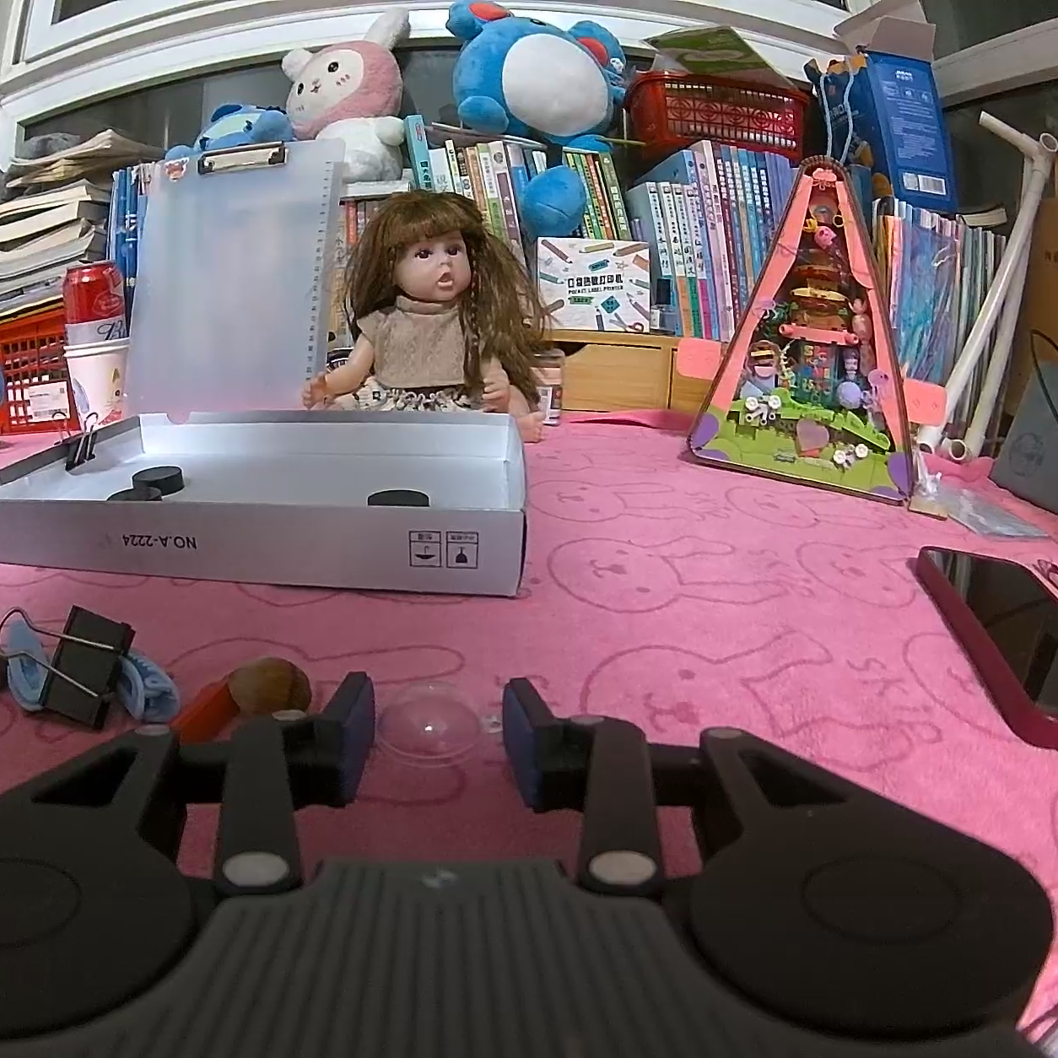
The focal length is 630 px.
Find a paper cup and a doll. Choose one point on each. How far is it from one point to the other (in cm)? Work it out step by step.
Paper cup: pixel (99, 364), depth ≈ 55.8 cm
Doll: pixel (446, 310), depth ≈ 53.7 cm
Difference in the image plane ≈ 35.4 cm
Depth difference = 55.8 - 53.7 = 2.1 cm
Distance = sqrt(difference in the image plane^2 + depth difference^2) = sqrt(35.4^2 + 2.1^2) = 35.5 cm
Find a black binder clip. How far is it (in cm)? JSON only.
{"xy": [85, 664], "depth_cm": 16.4}
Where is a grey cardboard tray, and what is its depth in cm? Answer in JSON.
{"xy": [315, 520], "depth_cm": 24.1}
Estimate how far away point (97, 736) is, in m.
0.157
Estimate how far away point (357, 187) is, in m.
0.577
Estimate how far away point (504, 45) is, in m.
0.541
